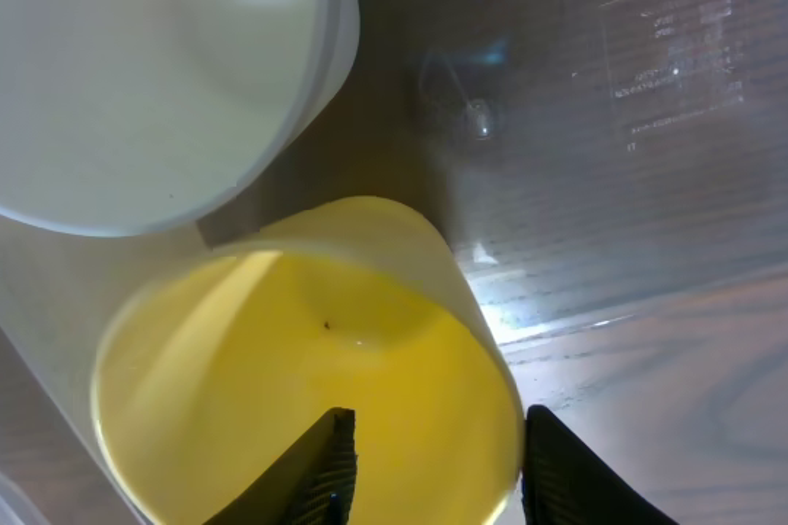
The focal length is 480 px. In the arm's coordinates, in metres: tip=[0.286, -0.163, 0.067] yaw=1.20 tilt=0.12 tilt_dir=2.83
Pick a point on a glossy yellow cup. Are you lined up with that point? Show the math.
Glossy yellow cup: pixel (292, 365)
Spot straight below the gripper: (425, 299)
Error right in the picture ≈ -0.040 m
Error up in the picture ≈ -0.015 m
Picture right, in the arm's axes = (cos(yaw), sin(yaw)) = (cos(1.20), sin(1.20)) = (0.362, 0.932)
Picture up, in the arm's axes = (-sin(yaw), cos(yaw)) = (-0.932, 0.362)
Move = error right × picture right + error up × picture up = -0.040 × (0.362, 0.932) + (-0.015) × (-0.932, 0.362) = (0.000, -0.043) m
Target = tip + move = (0.286, -0.163) + (0.000, -0.043) = (0.286, -0.206) m
Length of the move = √(0.000² + (-0.043)²) = 0.043 m
Lined up (within 0.02 m)? 0.043 ≥ 0.02, so no
